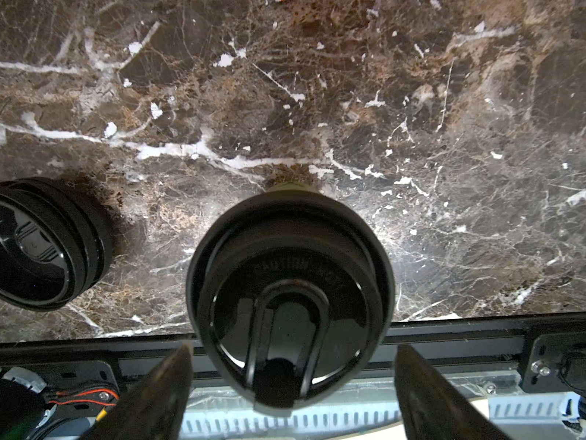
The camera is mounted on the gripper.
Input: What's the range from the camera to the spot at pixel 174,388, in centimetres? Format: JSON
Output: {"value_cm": 8.3}
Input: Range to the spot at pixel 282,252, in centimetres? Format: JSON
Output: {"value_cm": 8.6}
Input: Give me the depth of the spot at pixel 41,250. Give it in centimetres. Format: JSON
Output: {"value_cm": 18.1}
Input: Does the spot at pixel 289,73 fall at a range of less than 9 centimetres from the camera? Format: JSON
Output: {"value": false}
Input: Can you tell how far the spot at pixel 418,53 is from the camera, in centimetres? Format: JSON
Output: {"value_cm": 17.4}
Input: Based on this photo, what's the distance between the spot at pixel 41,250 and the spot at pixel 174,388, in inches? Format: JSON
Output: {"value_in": 7.1}
